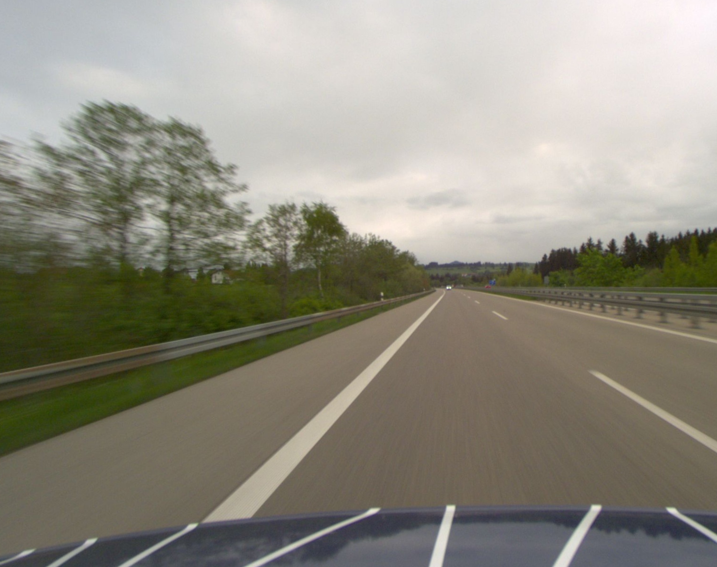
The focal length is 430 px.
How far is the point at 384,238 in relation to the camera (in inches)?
3132

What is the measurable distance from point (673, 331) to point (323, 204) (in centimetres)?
3601

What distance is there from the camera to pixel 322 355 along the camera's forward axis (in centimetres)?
1149

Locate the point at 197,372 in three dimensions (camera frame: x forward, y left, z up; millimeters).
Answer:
(10016, 3223, -1897)

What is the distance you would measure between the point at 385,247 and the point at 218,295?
4831 centimetres

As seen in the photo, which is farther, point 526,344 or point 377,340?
point 377,340

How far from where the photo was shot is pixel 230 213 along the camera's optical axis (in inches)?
886

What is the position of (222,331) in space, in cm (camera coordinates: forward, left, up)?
(2093, 574, -215)

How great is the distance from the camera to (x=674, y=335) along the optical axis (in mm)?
10337

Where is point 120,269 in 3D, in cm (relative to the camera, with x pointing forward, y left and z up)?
(2153, 994, 57)

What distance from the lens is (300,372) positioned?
9.32m

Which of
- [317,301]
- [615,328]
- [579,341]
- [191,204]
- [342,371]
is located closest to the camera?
[342,371]

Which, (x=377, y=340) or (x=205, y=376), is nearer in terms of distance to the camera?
(x=205, y=376)

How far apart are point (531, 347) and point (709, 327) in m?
7.45

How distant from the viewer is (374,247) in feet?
218

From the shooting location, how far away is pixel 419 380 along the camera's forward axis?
7551 millimetres

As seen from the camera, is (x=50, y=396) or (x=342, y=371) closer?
(x=50, y=396)

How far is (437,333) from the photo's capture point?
14662 millimetres

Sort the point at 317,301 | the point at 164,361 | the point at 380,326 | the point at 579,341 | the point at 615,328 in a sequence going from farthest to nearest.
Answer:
the point at 317,301 → the point at 380,326 → the point at 615,328 → the point at 579,341 → the point at 164,361

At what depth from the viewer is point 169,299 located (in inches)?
735

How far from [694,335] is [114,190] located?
20.5m

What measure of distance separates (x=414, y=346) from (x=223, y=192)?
48.3ft

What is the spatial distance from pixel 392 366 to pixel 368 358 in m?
1.45
